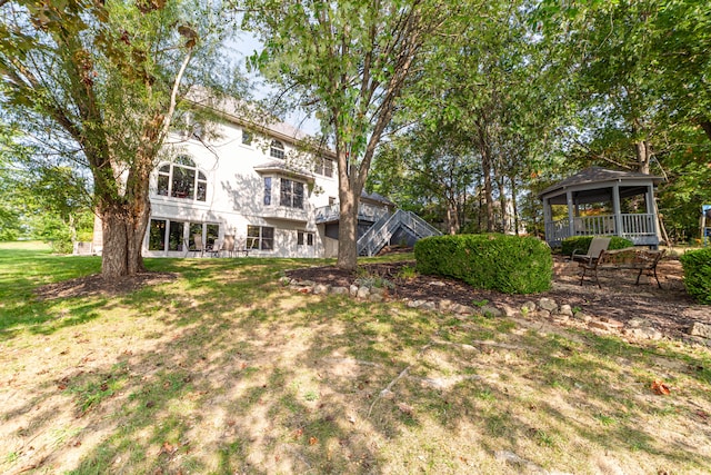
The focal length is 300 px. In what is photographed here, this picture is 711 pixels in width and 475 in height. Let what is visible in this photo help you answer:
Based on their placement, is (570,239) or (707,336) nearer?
(707,336)

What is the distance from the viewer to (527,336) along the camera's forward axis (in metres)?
3.97

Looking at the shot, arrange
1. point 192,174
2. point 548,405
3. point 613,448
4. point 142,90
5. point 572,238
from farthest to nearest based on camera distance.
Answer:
1. point 192,174
2. point 572,238
3. point 142,90
4. point 548,405
5. point 613,448

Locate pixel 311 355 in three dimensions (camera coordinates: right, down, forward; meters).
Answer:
(-0.52, 1.40, 3.52)

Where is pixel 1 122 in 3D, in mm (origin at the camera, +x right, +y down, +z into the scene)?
(-6717, -2172, 5609)

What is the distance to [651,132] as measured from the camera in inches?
464

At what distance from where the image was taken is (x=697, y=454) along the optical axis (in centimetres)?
201

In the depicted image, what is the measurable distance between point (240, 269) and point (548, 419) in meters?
8.25

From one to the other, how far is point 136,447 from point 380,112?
7.99m

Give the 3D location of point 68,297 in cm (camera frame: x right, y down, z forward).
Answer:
(-554, 116, 570)

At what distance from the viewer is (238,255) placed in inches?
658

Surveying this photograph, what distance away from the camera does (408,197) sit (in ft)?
83.3

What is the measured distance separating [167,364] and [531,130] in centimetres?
923

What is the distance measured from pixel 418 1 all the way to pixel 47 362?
8.01m

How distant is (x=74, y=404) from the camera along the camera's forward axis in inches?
104

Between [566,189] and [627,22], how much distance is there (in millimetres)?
6842

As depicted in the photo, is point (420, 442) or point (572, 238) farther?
point (572, 238)

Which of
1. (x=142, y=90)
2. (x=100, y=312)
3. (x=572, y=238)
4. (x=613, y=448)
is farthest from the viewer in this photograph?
(x=572, y=238)

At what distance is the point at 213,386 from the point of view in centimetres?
291

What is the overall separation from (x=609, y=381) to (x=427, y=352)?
69.7 inches

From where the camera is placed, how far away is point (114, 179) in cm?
661

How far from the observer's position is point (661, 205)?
19891 mm

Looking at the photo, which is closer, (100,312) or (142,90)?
(100,312)
